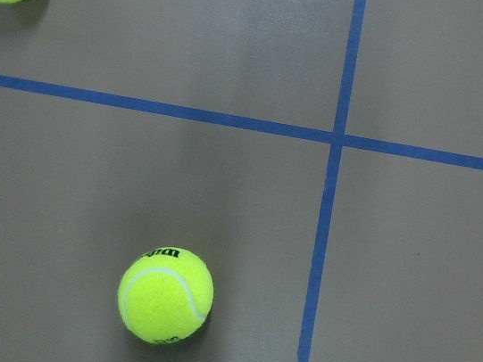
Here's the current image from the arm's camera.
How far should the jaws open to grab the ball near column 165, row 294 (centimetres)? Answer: 6.7 centimetres
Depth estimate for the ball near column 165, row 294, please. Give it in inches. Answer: 11.1 inches
